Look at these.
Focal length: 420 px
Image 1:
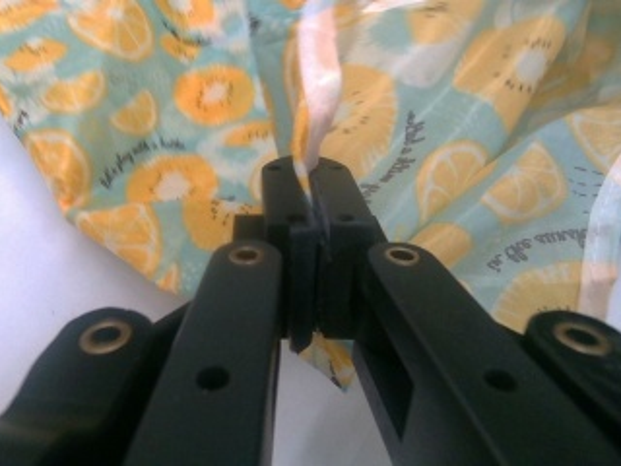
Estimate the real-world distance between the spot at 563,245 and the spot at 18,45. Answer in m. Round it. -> Around 0.25 meters.
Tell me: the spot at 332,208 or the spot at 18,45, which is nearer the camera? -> The spot at 332,208, it seems.
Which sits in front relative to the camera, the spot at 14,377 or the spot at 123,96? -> Looks like the spot at 14,377.
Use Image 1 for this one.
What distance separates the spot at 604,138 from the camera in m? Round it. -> The camera is 0.20 meters from the spot at 604,138.
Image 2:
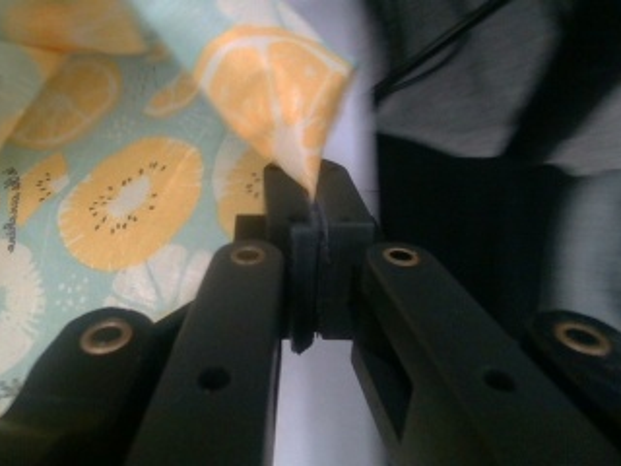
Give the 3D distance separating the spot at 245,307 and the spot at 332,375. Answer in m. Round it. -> Estimated: 0.09 meters.
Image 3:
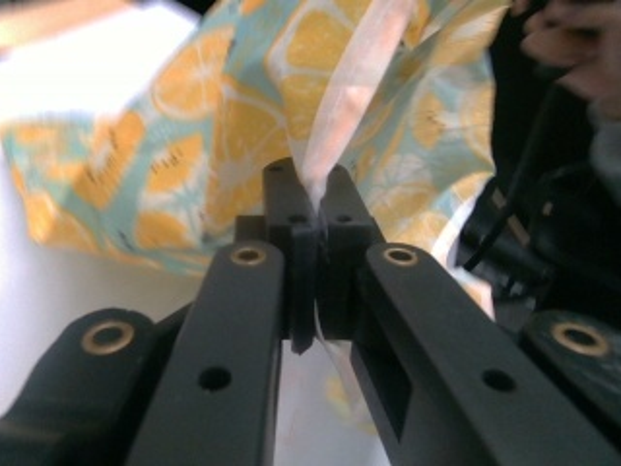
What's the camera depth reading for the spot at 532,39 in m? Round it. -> Estimated at 0.34 meters.
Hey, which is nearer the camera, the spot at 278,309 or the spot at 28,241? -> The spot at 278,309.
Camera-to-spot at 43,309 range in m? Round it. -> Approximately 0.26 meters.
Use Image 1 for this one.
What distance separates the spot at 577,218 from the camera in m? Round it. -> 0.18 meters or so.
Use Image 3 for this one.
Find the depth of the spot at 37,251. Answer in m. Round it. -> That's 0.28 meters.
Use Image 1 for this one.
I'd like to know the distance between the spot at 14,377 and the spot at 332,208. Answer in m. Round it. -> About 0.16 meters, straight-line.
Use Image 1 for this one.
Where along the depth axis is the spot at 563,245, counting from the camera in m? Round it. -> Its depth is about 0.18 meters.
